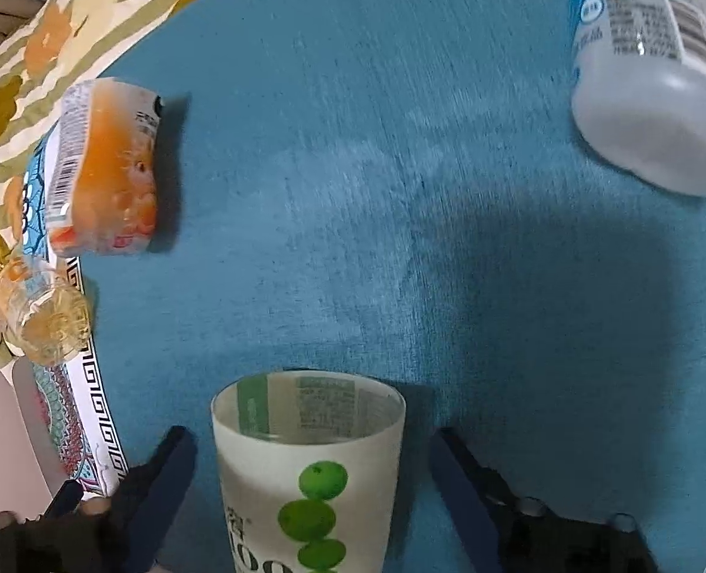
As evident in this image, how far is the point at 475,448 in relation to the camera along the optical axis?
0.12m

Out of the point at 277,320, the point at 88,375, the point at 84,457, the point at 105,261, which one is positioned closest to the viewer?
the point at 277,320

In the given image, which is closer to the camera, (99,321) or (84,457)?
(99,321)

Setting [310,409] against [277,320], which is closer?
[310,409]

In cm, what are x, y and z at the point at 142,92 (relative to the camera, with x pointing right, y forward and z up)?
(-9.6, 13.5, 9.9)

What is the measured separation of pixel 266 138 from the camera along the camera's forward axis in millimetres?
145

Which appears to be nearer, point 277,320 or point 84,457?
point 277,320

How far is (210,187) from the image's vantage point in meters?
0.16

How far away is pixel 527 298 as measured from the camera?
114mm

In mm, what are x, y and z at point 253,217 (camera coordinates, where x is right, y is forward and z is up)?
(-42, 150, 31)

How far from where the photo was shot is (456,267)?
0.12m

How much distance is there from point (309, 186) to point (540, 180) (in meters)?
0.09

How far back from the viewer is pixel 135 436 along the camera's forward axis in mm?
198

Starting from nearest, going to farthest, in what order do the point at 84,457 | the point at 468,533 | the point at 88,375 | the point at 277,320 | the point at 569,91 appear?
the point at 468,533 < the point at 569,91 < the point at 277,320 < the point at 88,375 < the point at 84,457

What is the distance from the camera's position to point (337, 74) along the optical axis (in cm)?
13.2

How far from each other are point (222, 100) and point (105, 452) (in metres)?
0.27

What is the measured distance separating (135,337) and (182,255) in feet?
0.22

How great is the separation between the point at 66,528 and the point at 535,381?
0.15 m

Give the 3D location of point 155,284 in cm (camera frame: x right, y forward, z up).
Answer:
(-10.7, 17.6, 0.4)

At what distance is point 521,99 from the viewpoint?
0.11 metres

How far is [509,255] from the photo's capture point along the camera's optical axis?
11.5 cm

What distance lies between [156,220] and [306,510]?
16.2 centimetres

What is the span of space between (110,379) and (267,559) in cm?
18.6
